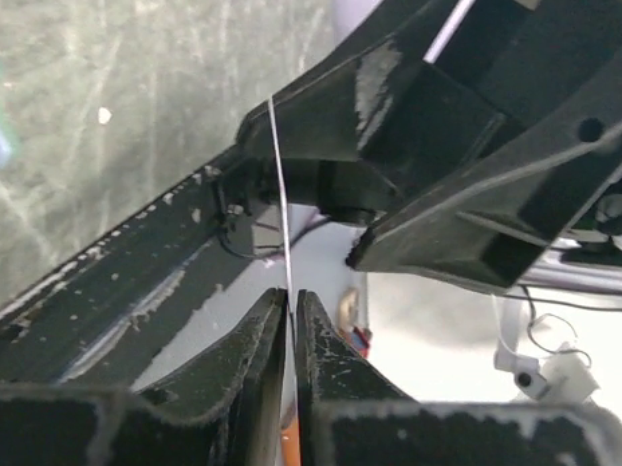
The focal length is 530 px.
| distance from camera to the spot at (x=114, y=236) (millimeters) | 359 |
| the spot at (x=114, y=236) distance from the spot at (x=191, y=380) (millimeters) | 294 |
| the spot at (x=447, y=185) ↔ the spot at (x=248, y=50) distance (millimeters) | 383 |
| distant one of the spot at (x=136, y=247), the spot at (x=248, y=50) | spot at (x=248, y=50) |
| farther object (the spot at (x=191, y=380) | the spot at (x=358, y=259)) | spot at (x=358, y=259) |
| estimated depth of the spot at (x=189, y=323) (millimeters) | 451 |
